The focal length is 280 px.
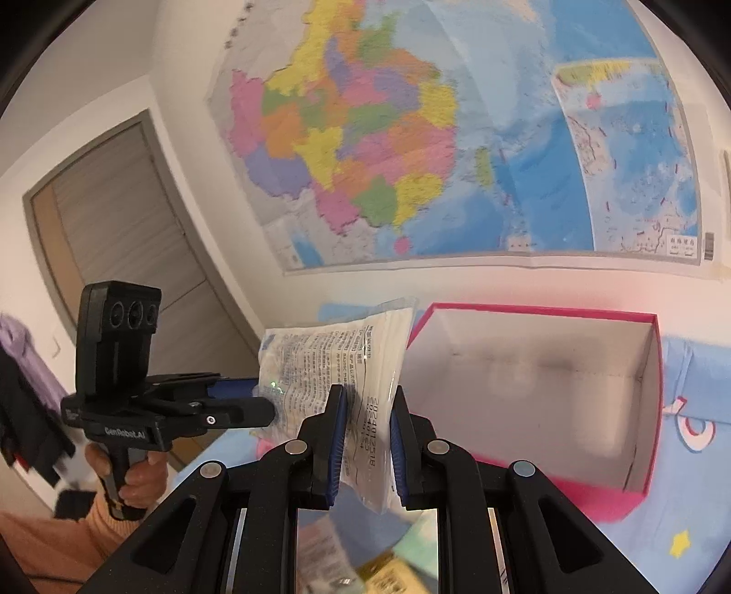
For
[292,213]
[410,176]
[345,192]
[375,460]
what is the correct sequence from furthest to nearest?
1. [292,213]
2. [345,192]
3. [410,176]
4. [375,460]

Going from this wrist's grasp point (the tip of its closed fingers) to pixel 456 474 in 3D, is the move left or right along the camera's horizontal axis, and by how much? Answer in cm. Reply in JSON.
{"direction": "right", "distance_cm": 2.2}

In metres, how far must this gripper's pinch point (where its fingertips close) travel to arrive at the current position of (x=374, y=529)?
0.214

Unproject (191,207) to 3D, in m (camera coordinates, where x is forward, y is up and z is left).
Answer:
(1.183, 0.601, 0.930)

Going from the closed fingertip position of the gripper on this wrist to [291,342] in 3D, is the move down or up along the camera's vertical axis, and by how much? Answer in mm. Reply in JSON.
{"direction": "up", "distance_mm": 24}

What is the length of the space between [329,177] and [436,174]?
0.211 metres

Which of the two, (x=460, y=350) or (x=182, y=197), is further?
(x=182, y=197)

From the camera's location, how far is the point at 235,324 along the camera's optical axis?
1.413 m

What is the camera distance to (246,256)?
3.328 ft

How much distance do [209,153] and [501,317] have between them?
1017 millimetres

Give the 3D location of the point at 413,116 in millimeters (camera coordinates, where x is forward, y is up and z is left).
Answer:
(264, 241, -54)

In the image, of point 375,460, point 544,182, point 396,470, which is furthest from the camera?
point 544,182

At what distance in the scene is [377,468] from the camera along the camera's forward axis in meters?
0.102

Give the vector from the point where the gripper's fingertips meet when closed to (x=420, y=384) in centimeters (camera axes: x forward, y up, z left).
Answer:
(22.7, -4.6, -6.8)

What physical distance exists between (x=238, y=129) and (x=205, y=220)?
2.797 feet

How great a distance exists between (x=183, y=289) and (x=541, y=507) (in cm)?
155.7

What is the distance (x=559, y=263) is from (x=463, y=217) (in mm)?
128

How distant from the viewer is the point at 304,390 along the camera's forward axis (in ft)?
0.479

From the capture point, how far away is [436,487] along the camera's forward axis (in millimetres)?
64

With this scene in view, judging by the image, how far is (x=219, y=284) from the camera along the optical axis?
52.79 inches

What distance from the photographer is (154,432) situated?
10.9cm

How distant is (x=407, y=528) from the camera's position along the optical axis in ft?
0.746

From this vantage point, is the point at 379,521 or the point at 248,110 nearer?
the point at 379,521

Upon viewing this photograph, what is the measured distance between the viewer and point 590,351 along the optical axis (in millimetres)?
238

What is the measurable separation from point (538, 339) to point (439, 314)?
137 mm

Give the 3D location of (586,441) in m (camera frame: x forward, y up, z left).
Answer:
(0.193, -0.116, -0.213)
